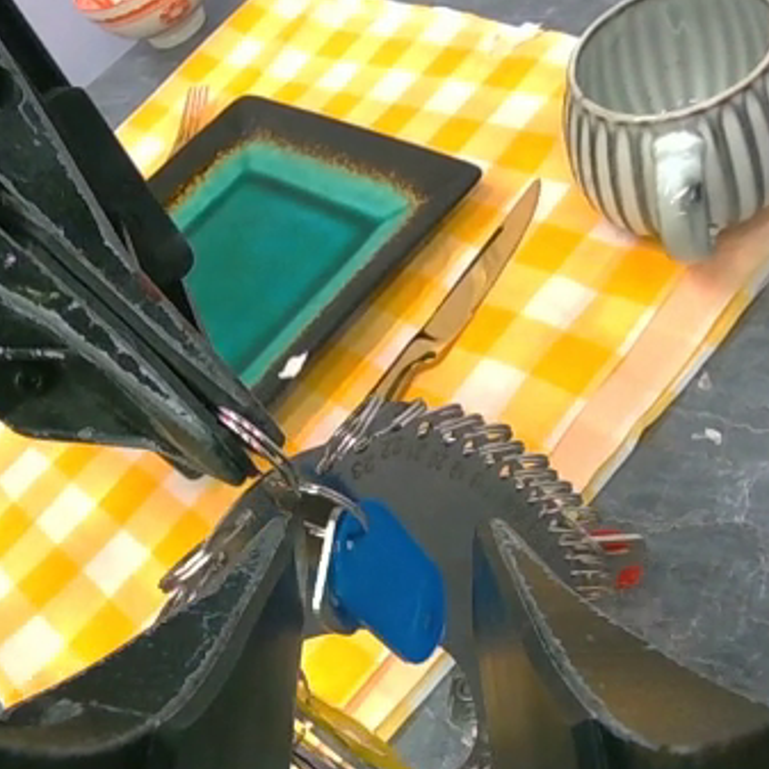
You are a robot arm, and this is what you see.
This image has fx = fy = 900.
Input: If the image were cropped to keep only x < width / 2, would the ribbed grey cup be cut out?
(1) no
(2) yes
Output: (2)
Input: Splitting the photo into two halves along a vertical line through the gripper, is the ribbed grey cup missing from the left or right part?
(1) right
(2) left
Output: (2)
